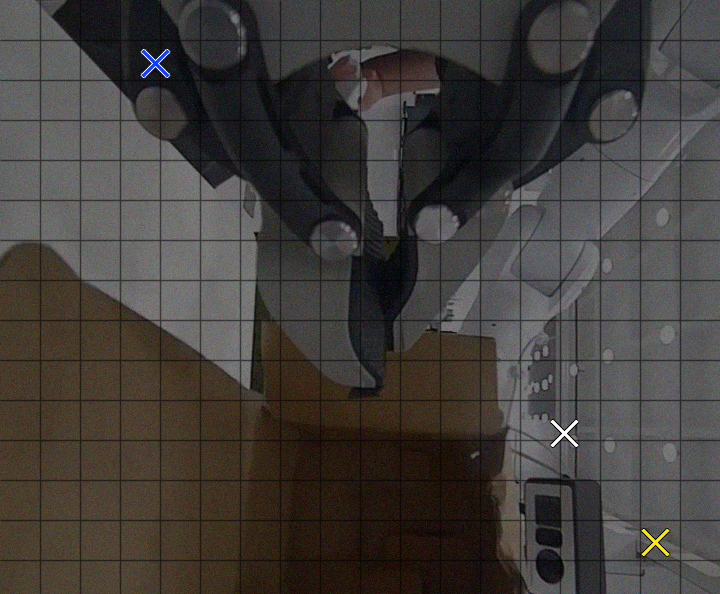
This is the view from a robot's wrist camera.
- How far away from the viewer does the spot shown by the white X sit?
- 613.0 cm.
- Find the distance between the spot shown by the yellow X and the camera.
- 400.5 cm.
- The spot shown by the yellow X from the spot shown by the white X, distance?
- 217.0 cm.
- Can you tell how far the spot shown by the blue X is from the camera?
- 6.9 cm.
